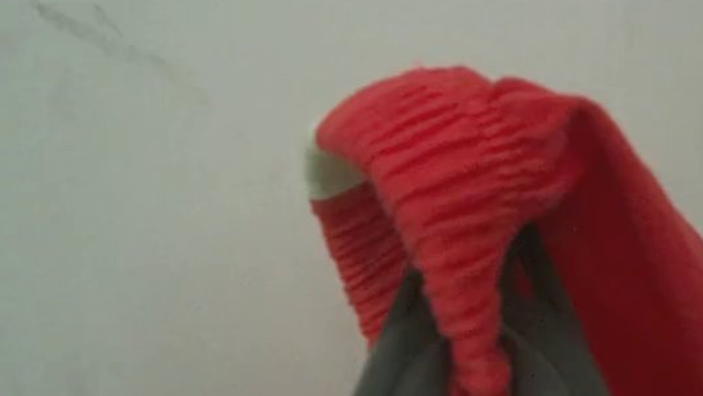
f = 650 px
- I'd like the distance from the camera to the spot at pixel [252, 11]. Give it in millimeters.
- About 175 mm.
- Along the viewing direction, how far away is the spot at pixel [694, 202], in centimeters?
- About 22.2 cm.
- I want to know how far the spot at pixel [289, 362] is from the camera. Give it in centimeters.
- About 19.5 cm.
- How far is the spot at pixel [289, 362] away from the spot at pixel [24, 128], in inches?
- About 3.5 in.
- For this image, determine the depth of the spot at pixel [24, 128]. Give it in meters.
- About 0.168 m.
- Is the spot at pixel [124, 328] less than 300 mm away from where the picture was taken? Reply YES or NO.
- YES.
